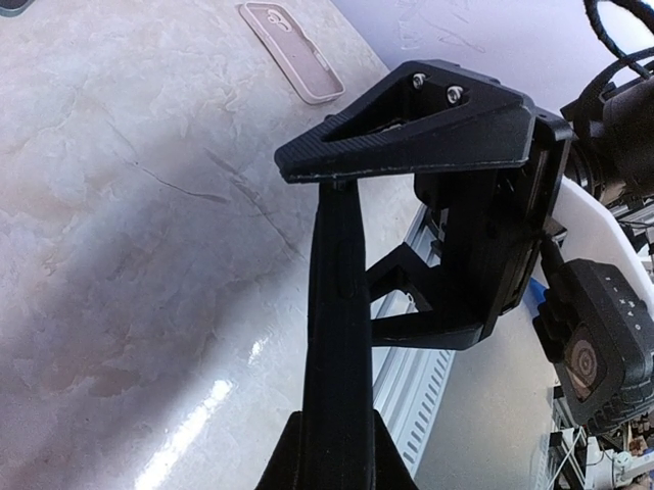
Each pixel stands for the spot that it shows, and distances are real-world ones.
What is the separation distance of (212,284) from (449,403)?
271 millimetres

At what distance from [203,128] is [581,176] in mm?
249

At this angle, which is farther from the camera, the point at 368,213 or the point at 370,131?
the point at 368,213

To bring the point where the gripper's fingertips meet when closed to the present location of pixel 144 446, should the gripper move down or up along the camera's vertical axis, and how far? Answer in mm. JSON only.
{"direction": "down", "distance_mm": 54}

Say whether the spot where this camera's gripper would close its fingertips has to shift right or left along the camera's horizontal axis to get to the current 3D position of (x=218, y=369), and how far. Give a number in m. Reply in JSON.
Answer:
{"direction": "left", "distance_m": 0.066}

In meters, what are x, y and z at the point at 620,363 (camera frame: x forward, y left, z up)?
(0.068, -0.075, -0.030)

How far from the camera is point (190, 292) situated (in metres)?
0.204

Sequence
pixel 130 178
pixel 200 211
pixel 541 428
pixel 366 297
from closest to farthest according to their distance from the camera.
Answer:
pixel 366 297 < pixel 130 178 < pixel 200 211 < pixel 541 428

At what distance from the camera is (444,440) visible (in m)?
0.311

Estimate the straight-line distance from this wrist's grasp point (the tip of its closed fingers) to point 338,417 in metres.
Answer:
0.040

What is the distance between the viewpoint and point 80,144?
0.181 m

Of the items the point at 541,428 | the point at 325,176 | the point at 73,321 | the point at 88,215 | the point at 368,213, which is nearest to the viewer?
the point at 325,176

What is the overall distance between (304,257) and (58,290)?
0.177 meters

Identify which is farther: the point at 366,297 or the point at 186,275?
the point at 186,275

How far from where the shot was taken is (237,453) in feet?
0.603

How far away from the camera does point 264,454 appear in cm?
19.5

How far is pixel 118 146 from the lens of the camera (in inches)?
7.87

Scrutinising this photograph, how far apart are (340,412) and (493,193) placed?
11.0 cm

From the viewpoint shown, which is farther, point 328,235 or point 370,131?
point 370,131

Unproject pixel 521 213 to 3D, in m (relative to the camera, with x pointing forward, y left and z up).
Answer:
(0.126, -0.075, 0.012)

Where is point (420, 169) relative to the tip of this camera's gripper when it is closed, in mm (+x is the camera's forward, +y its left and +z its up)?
(7, -25, 73)

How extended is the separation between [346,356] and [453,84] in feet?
0.298

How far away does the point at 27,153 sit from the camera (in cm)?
15.4

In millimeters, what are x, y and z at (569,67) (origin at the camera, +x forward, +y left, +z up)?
(480, -422, 311)

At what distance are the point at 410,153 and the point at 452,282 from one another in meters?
0.097

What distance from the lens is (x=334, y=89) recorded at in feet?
1.307

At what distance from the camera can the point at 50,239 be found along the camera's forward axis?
15.4 centimetres
